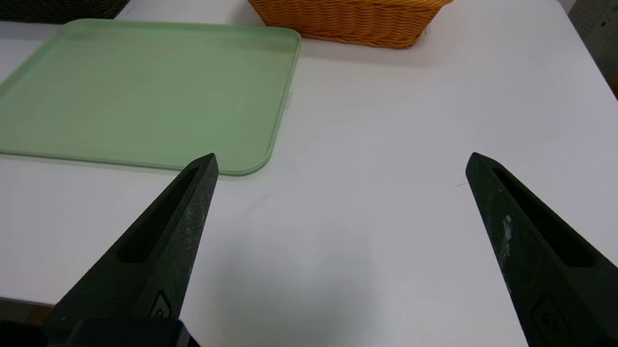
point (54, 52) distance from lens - 482 millimeters
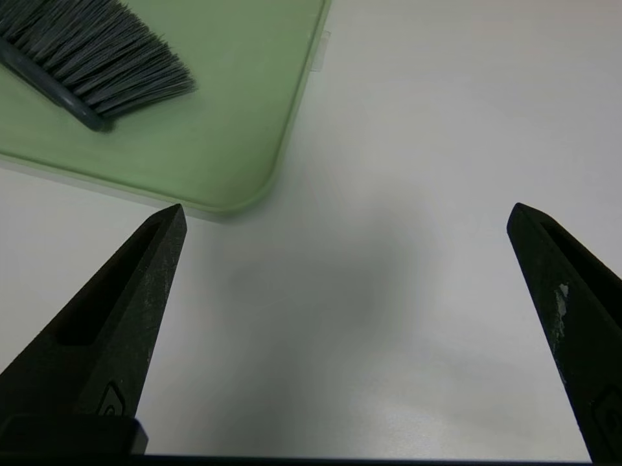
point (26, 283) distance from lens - 254 millimeters
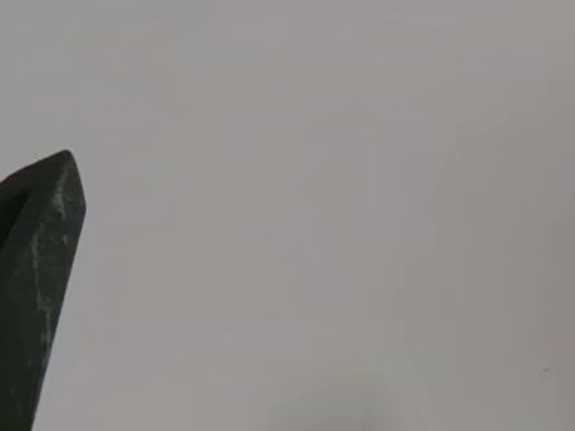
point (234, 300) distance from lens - 242 millimeters
